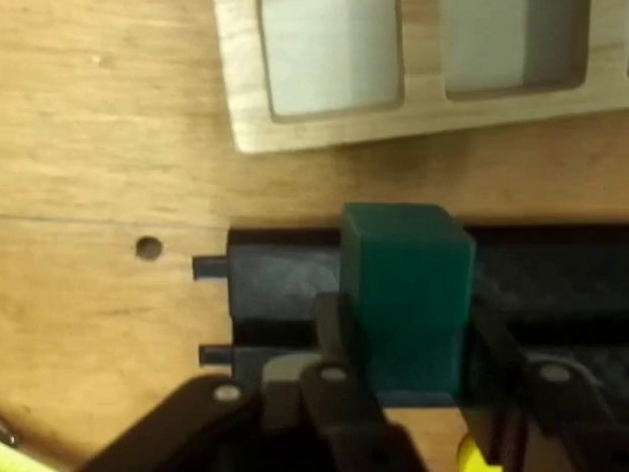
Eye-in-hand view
camera to the point at [98, 311] distance pls -> About 253 mm.
Work out whether the point at [399, 342] or the point at [451, 174] is the more distant one. -> The point at [451, 174].
Depth reading at the point at [20, 28]? -> About 214 mm.
Please report the distance between the lens and the point at [313, 256]. -> About 235 mm.
How far off is the point at [57, 162] from whoever took this picture? -> About 230 mm.
Can you estimate how far the point at [313, 256] is from the point at [451, 174]? -> About 51 mm.
